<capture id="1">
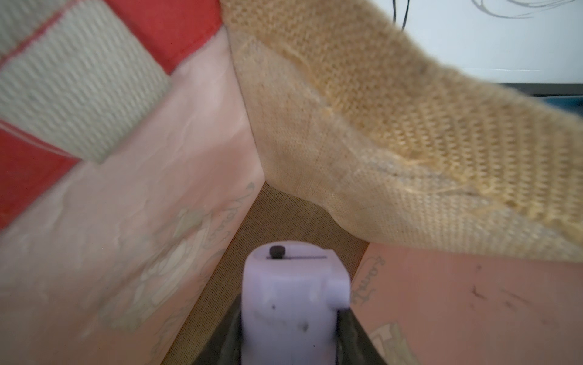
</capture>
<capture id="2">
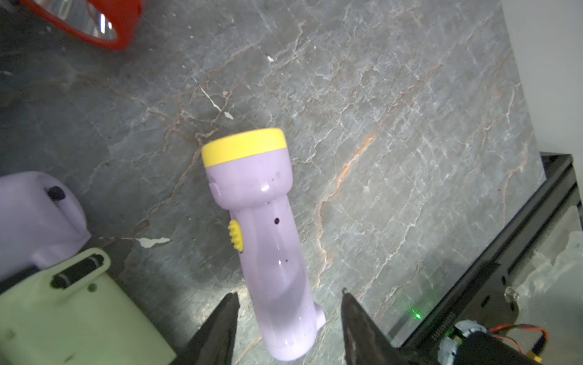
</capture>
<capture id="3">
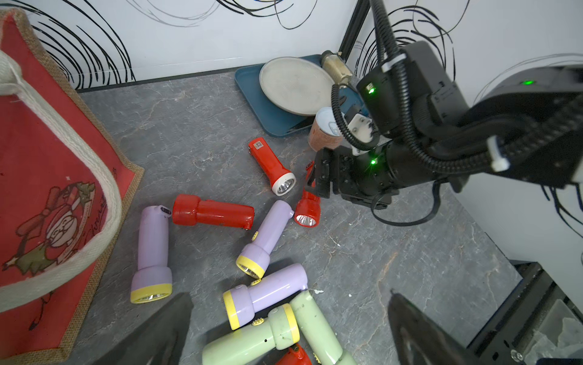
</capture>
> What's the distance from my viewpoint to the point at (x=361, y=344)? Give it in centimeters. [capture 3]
31.2
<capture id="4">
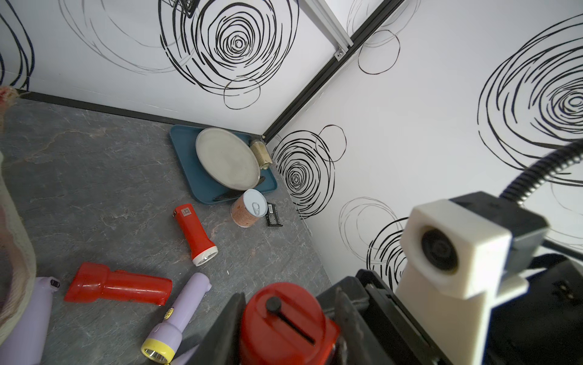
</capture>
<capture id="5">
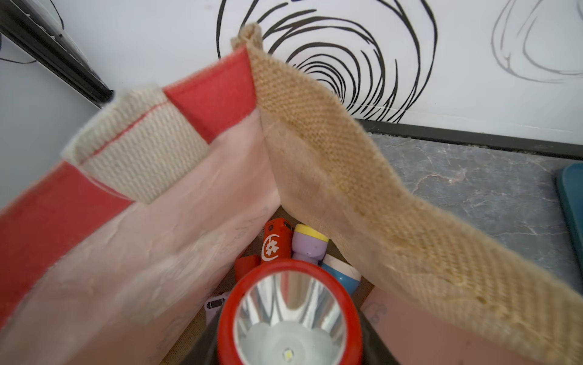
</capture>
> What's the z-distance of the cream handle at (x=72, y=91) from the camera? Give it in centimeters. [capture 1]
5.8
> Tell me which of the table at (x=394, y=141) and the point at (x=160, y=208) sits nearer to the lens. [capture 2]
point at (x=160, y=208)
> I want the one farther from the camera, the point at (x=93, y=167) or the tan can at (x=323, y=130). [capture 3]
tan can at (x=323, y=130)
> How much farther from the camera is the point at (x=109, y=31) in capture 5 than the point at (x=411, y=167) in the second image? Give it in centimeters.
12.3
